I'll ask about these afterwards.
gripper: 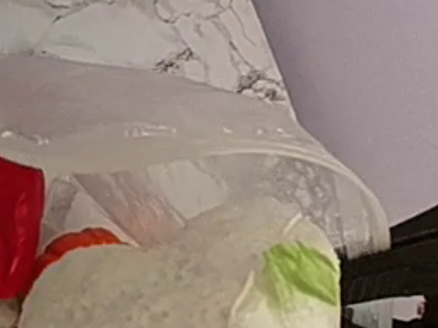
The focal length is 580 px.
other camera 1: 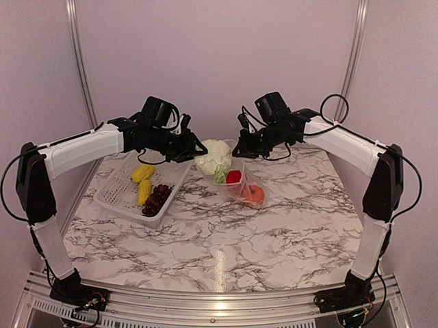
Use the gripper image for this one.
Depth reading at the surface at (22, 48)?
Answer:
roughly 403 millimeters
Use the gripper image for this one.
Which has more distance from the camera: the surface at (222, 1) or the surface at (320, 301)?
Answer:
the surface at (222, 1)
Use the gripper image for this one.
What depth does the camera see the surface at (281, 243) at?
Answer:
roughly 98 millimeters
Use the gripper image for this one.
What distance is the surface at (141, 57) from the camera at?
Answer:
roughly 510 millimeters
